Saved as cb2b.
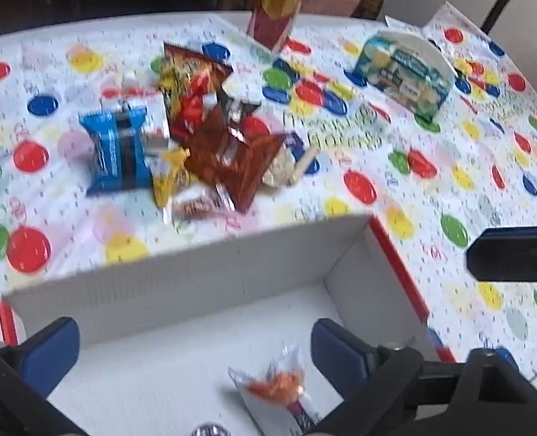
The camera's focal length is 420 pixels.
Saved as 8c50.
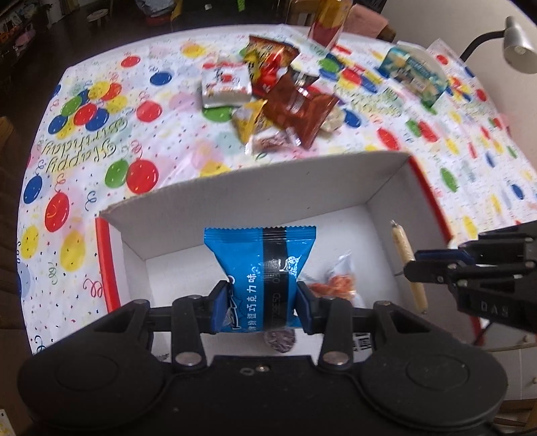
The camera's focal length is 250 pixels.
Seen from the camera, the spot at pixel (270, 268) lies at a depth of 137 millimeters.
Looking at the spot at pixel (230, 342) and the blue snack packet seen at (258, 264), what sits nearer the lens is the blue snack packet seen at (258, 264).
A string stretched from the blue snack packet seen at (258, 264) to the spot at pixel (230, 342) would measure 123 millimeters.
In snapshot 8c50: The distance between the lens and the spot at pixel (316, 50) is 429 millimeters.
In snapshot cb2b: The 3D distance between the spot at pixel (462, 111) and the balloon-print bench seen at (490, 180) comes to 152 millimeters.
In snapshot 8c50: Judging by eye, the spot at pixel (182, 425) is 37 millimeters from the camera.
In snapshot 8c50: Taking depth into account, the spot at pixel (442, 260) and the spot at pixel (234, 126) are 287 millimeters apart.
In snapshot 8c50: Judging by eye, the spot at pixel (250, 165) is 295 millimeters from the camera.
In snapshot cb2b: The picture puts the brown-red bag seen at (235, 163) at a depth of 419 millimeters.
